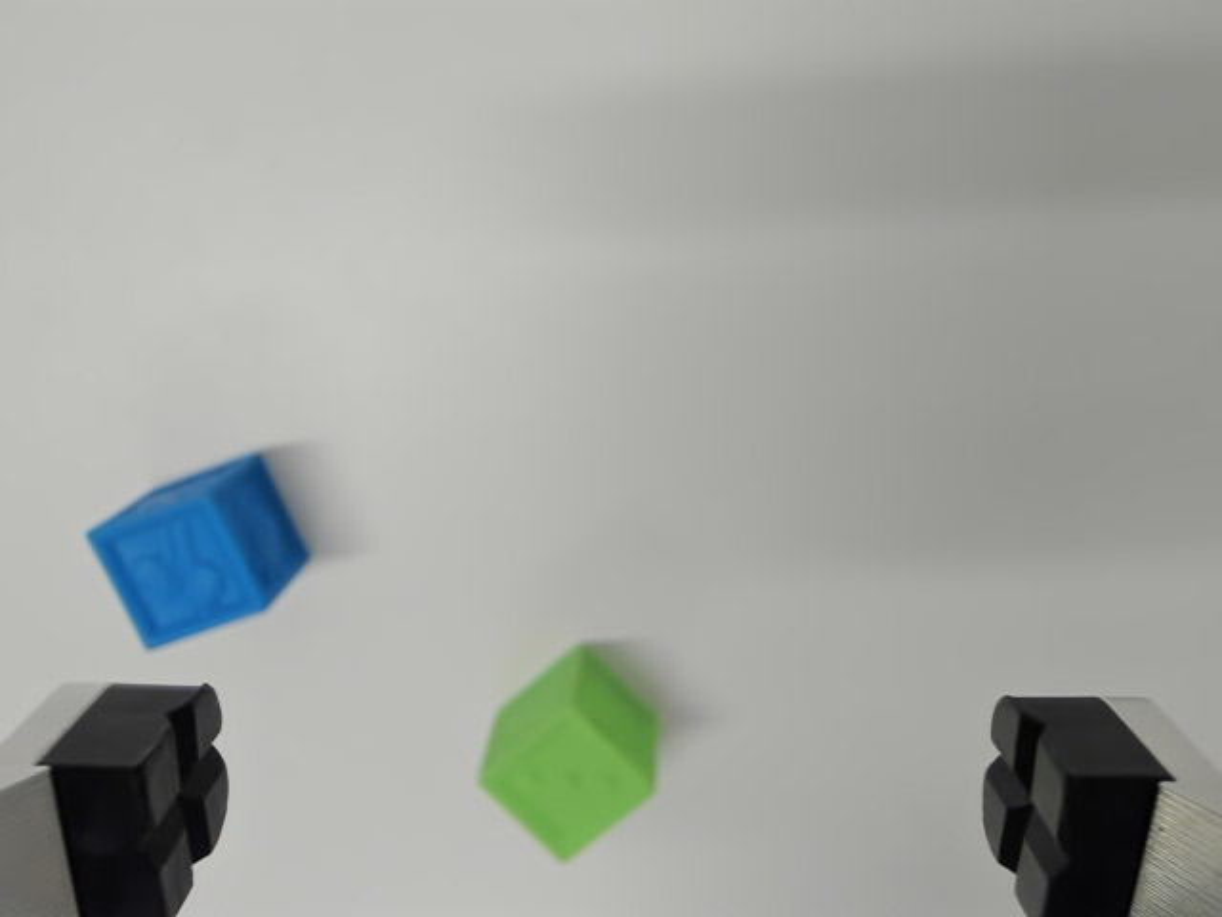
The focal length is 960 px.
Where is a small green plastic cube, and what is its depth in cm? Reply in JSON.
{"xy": [569, 753], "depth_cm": 39.7}
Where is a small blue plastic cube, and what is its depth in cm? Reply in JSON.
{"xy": [201, 553], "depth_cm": 38.0}
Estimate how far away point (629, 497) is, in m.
0.42
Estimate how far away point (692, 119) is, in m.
0.38
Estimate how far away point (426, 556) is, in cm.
43.0
